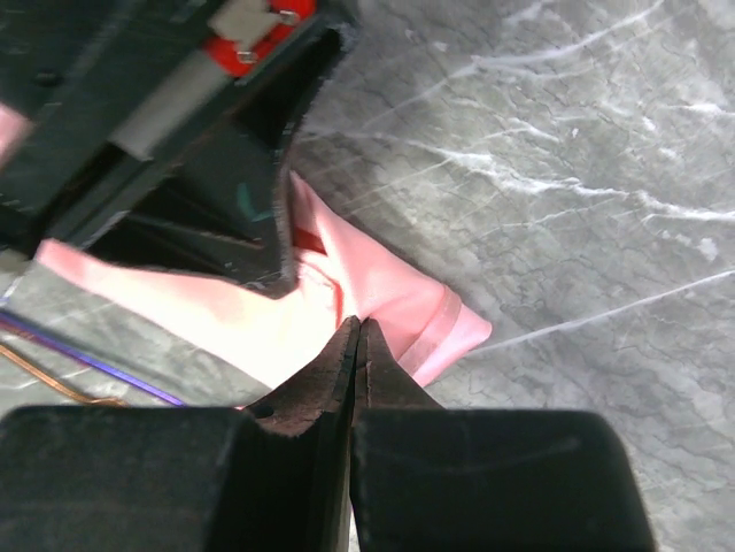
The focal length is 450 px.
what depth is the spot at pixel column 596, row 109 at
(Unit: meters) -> Roughly 0.155 m
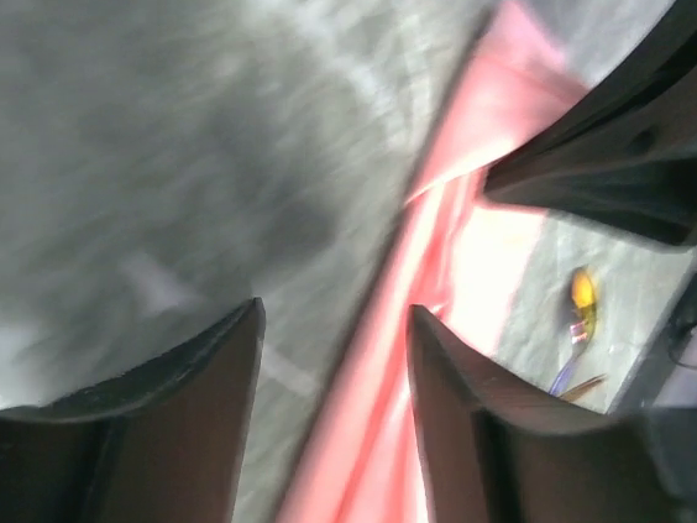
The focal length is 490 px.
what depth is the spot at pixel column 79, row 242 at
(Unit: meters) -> Roughly 0.120 m
